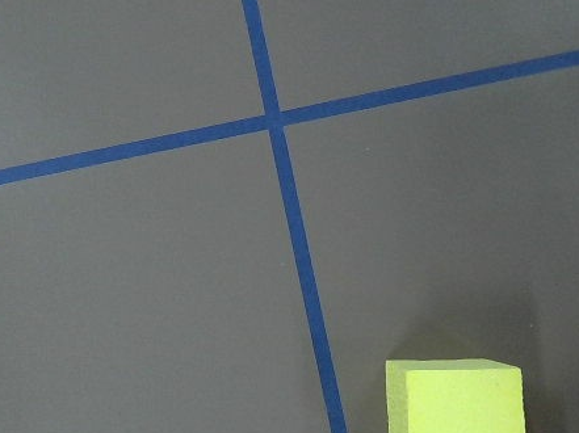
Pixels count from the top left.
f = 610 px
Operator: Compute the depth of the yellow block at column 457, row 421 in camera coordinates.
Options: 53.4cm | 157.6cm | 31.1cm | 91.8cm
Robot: 31.1cm
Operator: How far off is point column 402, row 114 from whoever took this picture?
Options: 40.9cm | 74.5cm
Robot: 40.9cm
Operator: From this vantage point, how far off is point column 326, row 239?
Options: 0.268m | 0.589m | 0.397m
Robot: 0.397m
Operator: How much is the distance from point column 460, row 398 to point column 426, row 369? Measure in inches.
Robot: 0.9in
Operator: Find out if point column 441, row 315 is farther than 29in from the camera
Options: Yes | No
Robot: No
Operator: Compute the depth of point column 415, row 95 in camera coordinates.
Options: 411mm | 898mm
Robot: 411mm
